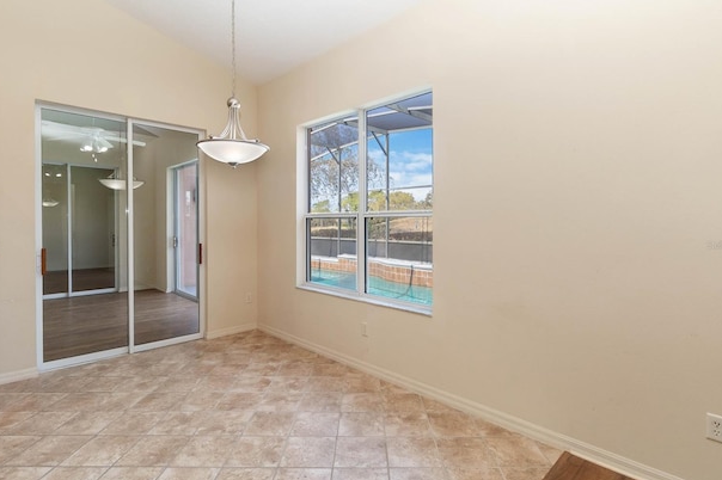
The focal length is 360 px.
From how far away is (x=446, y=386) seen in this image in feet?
8.83

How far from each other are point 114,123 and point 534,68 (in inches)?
156

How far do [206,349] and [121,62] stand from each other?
307 cm

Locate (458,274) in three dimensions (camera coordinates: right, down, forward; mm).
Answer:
(719, 253, 2620)

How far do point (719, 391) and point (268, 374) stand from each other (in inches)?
121

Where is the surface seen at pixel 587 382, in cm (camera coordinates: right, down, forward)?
(130, 82, 202)

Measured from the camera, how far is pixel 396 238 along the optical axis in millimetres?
3238

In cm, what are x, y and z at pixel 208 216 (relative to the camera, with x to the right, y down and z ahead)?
(-181, -27, 428)

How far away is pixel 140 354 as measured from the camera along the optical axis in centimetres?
381

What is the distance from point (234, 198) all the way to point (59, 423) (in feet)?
8.96

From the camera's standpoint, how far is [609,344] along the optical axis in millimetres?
1945

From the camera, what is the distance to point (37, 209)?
3.29 metres

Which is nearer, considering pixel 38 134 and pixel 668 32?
pixel 668 32

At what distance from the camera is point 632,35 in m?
1.86

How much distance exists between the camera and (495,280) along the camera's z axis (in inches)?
95.1

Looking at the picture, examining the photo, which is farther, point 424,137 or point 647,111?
point 424,137

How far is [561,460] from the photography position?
6.47 ft

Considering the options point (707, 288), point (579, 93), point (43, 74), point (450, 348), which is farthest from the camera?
point (43, 74)

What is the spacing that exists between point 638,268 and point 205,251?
4.14 meters

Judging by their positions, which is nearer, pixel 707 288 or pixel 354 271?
pixel 707 288

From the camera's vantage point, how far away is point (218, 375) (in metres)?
3.25

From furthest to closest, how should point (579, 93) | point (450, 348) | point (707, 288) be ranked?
point (450, 348) → point (579, 93) → point (707, 288)

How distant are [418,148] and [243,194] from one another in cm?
250
